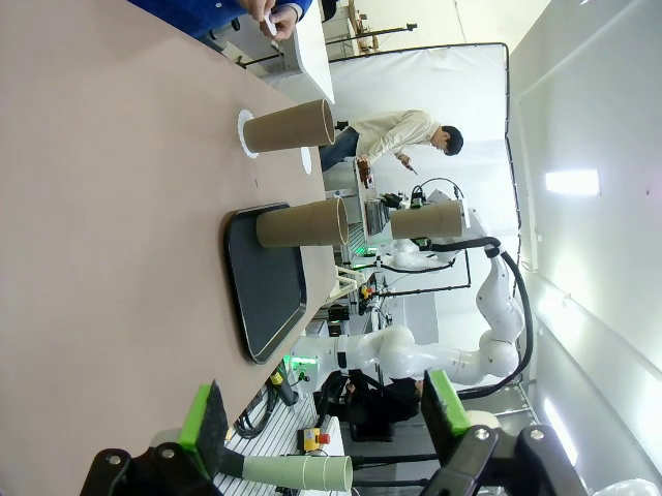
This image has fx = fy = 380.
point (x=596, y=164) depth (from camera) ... 90 inches
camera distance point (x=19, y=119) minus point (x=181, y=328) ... -8 inches
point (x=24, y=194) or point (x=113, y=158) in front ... Point (x=24, y=194)
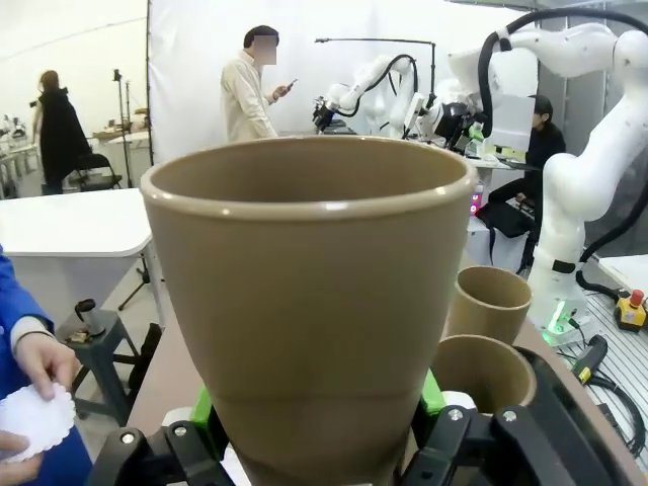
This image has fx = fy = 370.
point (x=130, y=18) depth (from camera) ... 155 inches
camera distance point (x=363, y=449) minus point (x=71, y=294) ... -81 inches
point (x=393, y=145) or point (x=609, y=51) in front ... Point (x=393, y=145)
